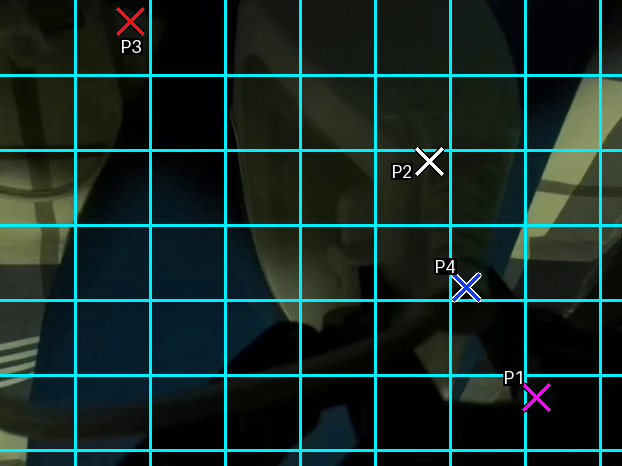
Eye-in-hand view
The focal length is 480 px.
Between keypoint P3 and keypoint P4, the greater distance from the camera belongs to keypoint P3.
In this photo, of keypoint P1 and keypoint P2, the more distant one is keypoint P2.
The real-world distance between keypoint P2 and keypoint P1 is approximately 7cm.
